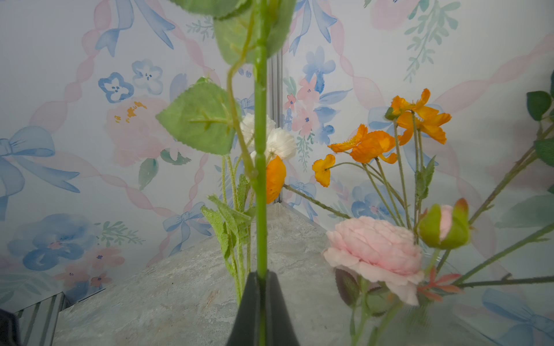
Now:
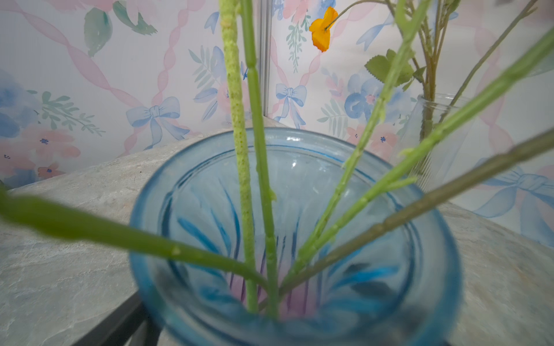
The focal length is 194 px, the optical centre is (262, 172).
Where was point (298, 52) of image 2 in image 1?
[306, 157]
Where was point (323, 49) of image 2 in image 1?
[324, 185]
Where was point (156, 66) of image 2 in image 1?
[189, 183]
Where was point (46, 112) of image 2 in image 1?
[104, 236]
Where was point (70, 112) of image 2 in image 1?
[121, 232]
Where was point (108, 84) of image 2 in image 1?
[151, 205]
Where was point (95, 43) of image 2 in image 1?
[145, 180]
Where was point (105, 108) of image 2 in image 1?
[147, 223]
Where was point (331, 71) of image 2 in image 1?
[336, 178]
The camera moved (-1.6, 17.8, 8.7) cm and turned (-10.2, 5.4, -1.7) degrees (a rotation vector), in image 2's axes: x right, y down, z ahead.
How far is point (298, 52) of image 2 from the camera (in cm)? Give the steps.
Same point in image 1: (306, 157)
Lens distortion: small, but non-square pixels can throw off triangulation
Depth ≈ 59.6 cm
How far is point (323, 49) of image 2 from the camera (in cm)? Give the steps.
Same point in image 1: (324, 185)
Lens distortion: small, but non-square pixels can throw off triangulation
Depth ≈ 38.6 cm
